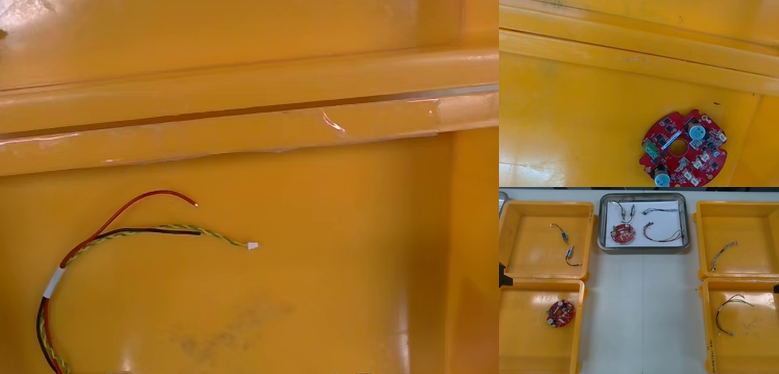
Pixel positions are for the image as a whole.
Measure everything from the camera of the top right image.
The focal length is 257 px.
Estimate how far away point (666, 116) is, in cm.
27.1
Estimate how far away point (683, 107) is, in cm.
27.0
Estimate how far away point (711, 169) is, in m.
0.280
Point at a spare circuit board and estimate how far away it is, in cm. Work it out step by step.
Position in the image: (694, 157)
Edges: (653, 179), (715, 122)
Apparent span = sqrt((715 - 653)^2 + (179 - 122)^2) = 84 px
Actual span: about 8.9 cm
Distance from the camera = focal length * actual span / apparent span = 257 * 8.9 / 84 = 27.2 cm
